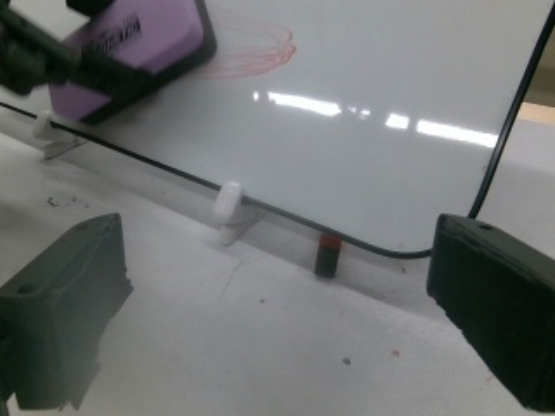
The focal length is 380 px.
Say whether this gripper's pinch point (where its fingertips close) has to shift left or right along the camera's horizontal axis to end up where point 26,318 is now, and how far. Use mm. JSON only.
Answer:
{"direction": "left", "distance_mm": 39}

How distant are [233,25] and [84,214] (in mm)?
144

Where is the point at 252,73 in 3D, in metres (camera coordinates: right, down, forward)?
(-0.014, -0.074, 0.205)

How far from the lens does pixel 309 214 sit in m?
0.188

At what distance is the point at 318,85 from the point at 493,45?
7.5 cm

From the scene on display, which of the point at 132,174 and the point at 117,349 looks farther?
the point at 132,174

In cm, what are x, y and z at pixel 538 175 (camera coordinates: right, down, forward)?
(18.1, -2.2, 28.0)

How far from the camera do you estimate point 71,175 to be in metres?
0.253

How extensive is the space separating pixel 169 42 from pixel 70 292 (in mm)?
173

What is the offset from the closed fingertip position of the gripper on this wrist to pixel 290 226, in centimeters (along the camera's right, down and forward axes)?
(0.9, 0.2, 11.2)

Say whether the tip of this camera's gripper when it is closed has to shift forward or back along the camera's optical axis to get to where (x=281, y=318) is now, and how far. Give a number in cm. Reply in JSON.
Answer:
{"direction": "forward", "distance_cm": 6.2}

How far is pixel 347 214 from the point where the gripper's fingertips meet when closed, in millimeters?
77

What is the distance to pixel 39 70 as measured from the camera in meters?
0.158

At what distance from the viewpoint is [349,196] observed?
0.182 m

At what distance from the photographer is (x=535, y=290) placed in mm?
72

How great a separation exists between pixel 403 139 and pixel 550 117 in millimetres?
299

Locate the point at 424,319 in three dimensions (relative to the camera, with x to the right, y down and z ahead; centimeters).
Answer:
(6.7, 5.1, 17.9)

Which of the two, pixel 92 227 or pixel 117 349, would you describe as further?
pixel 117 349

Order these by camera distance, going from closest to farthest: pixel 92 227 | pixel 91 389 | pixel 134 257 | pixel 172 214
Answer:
pixel 92 227, pixel 91 389, pixel 134 257, pixel 172 214

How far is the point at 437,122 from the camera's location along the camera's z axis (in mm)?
173

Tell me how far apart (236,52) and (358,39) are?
6.6 centimetres

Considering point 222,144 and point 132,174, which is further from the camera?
point 132,174

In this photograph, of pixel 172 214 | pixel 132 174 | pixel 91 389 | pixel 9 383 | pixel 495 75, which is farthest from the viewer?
pixel 132 174

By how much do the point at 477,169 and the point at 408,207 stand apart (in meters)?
0.031

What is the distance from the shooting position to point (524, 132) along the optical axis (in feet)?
1.082

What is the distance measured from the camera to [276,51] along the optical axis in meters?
0.202

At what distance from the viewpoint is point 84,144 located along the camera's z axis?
11.24 inches
